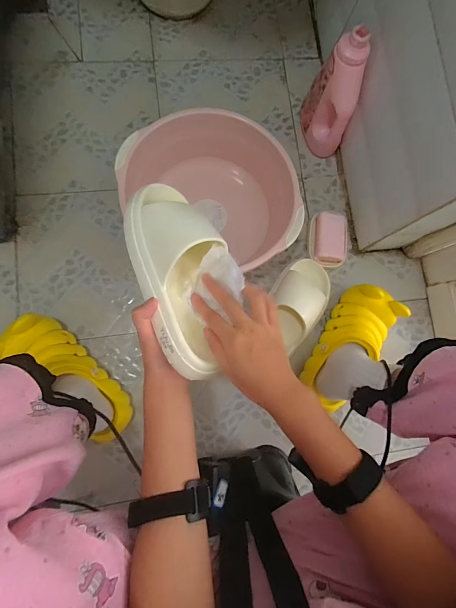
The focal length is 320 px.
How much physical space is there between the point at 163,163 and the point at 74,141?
207 millimetres

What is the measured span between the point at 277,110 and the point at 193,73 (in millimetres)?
204

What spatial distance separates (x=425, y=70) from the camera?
444 millimetres

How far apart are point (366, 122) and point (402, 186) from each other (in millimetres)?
168

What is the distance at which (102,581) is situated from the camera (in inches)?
10.68

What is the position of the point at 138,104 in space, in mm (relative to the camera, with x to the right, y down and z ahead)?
(-192, -431, 685)

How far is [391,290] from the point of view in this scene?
0.703 metres

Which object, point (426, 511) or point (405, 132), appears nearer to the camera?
point (426, 511)

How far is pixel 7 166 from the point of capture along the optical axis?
61.7 cm

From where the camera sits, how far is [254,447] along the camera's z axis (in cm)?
62.7

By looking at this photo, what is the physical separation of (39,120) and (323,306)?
27.17 inches

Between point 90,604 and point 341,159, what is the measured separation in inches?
31.58

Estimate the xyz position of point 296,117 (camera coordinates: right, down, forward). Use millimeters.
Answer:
(154, -421, 710)

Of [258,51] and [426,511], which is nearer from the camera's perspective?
[426,511]

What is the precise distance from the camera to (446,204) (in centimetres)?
45.1

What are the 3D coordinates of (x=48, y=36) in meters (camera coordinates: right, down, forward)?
(-0.379, -0.565, 0.671)

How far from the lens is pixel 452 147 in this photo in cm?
42.0

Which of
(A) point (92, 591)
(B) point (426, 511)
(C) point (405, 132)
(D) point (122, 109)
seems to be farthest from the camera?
(D) point (122, 109)

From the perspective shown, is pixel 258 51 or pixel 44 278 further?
pixel 258 51

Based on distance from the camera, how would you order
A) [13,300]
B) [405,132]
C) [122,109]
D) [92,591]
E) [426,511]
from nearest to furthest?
[92,591]
[426,511]
[405,132]
[13,300]
[122,109]

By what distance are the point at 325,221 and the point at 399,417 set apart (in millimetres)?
395

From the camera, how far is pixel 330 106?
59.9cm

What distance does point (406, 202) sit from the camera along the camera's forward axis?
523 mm
